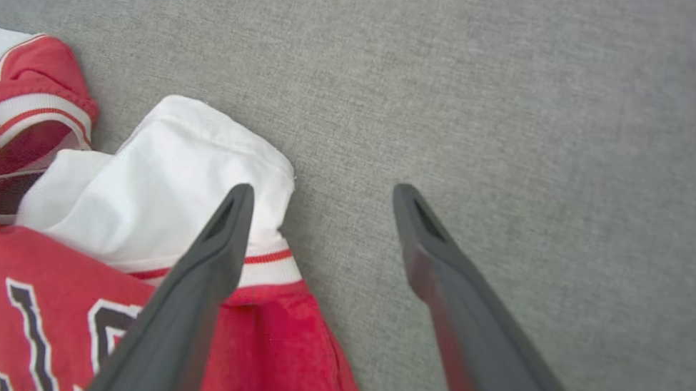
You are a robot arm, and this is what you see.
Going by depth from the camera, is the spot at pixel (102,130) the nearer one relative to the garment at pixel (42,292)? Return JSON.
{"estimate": false}
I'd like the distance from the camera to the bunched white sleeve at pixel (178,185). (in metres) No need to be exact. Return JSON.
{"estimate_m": 0.14}
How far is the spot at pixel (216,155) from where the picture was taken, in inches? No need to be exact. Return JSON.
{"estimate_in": 6}
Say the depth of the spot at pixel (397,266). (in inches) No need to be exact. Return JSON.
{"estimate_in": 6}
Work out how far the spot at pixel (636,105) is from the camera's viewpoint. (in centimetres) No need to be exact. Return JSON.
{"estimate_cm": 16}
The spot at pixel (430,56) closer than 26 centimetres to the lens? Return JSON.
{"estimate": true}
